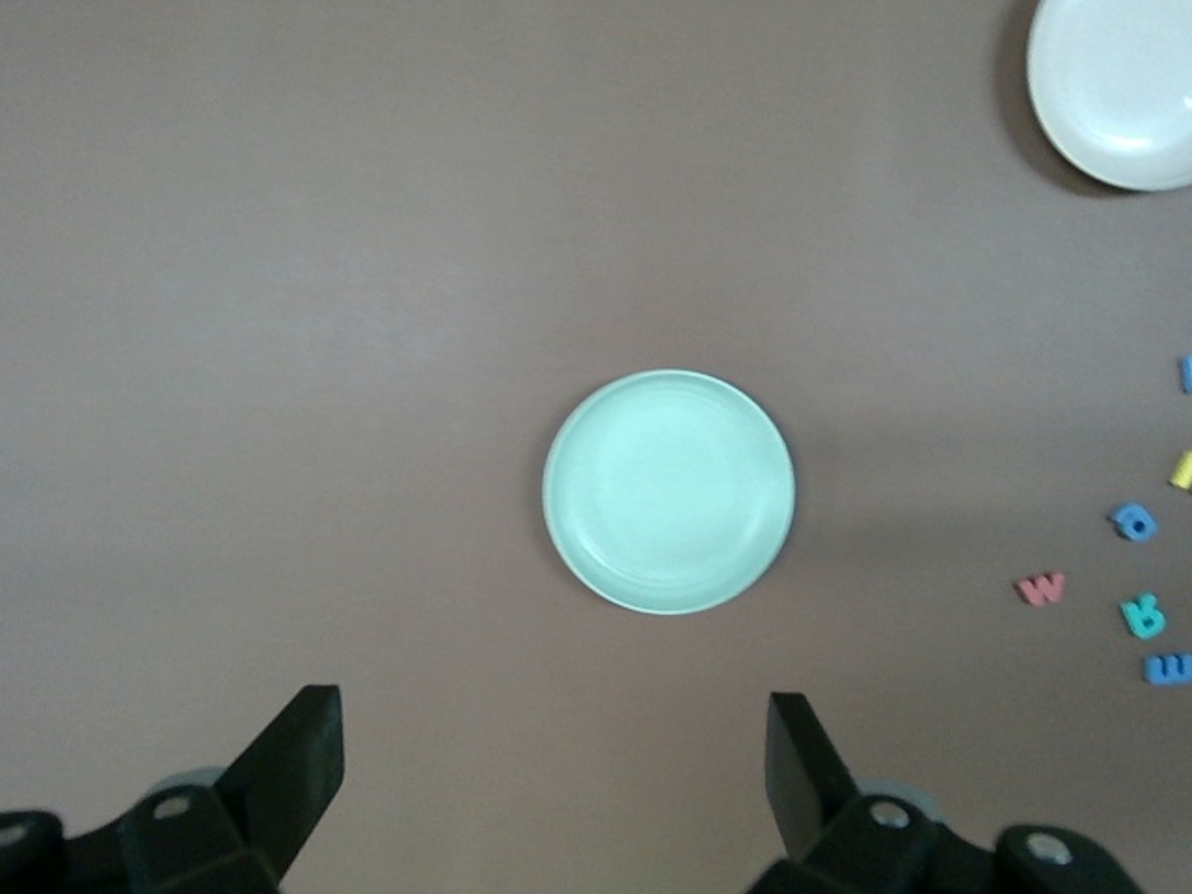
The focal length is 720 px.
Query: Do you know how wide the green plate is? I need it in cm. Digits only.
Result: 20.0
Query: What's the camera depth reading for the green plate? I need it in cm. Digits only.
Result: 60.1
